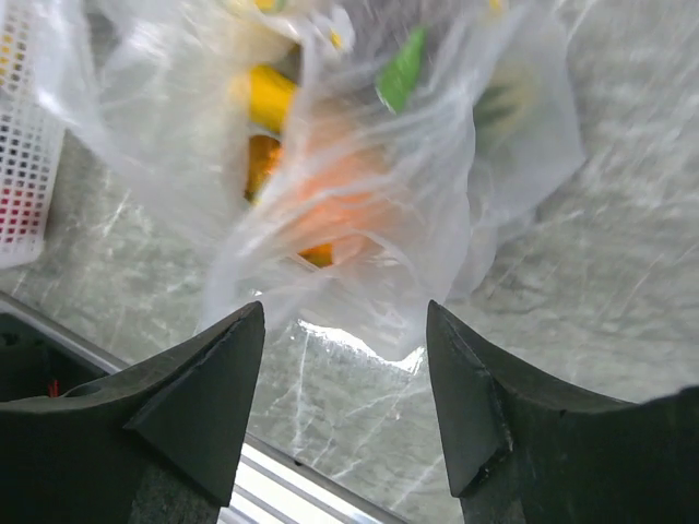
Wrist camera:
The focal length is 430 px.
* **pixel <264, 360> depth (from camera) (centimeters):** 39.1
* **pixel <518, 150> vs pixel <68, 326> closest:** pixel <518, 150>
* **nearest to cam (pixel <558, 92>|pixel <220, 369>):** pixel <220, 369>
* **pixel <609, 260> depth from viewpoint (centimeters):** 29.1
